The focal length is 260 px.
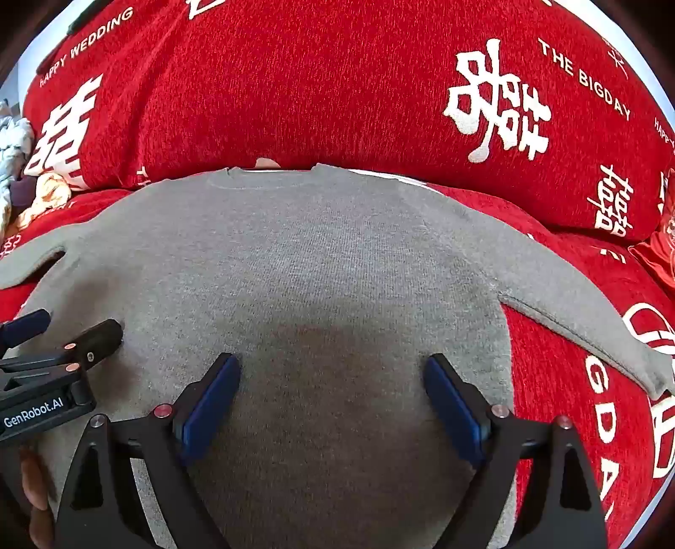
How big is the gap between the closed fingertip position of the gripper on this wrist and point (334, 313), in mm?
24

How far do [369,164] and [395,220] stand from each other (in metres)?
0.164

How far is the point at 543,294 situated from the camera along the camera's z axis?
0.473ft

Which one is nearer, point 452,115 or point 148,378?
point 148,378

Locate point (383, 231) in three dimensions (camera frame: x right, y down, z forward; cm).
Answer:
(4.0, -4.3, 19.2)

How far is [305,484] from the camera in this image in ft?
0.249

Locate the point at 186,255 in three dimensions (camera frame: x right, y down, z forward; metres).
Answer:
(-0.106, -0.024, 0.168)

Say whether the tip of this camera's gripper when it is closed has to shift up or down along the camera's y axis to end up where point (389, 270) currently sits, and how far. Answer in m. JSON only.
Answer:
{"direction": "up", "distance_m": 0.048}

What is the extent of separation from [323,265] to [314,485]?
121 mm

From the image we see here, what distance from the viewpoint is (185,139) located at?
30.2 cm

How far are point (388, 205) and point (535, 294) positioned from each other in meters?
0.149

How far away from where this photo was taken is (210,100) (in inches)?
10.25

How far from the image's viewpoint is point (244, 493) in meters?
0.071

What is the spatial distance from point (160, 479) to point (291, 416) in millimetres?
61

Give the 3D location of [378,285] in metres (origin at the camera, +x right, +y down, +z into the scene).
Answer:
(0.027, -0.002, 0.147)

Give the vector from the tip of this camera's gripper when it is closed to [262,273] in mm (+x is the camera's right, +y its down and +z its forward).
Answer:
(-43, -45, 25)

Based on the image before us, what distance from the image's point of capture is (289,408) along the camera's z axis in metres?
0.097

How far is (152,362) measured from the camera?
0.106 m

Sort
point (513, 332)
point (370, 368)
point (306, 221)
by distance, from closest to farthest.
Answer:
point (370, 368) → point (513, 332) → point (306, 221)

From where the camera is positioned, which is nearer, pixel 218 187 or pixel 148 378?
pixel 148 378

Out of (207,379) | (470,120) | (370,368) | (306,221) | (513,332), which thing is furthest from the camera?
(470,120)

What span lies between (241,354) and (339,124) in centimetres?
29.6

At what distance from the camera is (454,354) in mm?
113

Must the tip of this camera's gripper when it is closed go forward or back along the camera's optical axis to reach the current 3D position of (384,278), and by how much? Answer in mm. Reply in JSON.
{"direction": "forward", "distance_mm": 23}

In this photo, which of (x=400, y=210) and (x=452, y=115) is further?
(x=452, y=115)

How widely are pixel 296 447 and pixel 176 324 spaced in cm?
9.1

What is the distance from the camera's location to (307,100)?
10.33 inches
